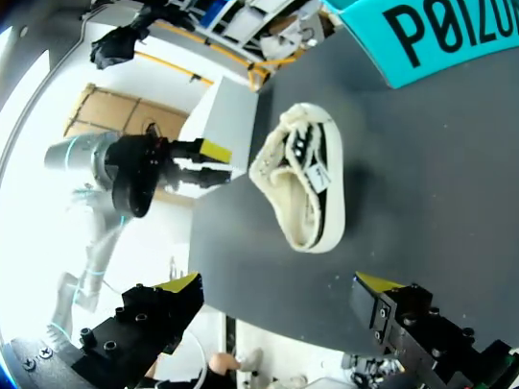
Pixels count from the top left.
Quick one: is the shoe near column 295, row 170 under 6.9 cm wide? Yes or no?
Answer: no
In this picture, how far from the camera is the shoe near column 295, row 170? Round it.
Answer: Roughly 0.24 m.
